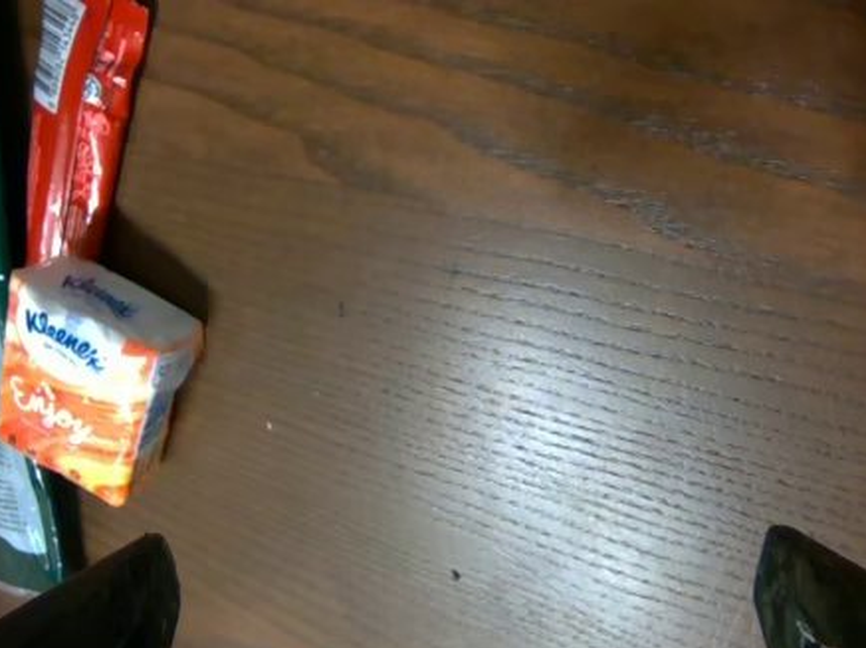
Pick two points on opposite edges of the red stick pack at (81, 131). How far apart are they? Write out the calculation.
True span ≈ 2.8 cm
Edge pixels: (33, 126), (123, 137)
Apparent span = √((123 - 33)² + (137 - 126)²) = 91 px
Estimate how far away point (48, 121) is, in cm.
19.4
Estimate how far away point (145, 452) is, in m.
0.221
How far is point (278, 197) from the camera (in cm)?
18.5
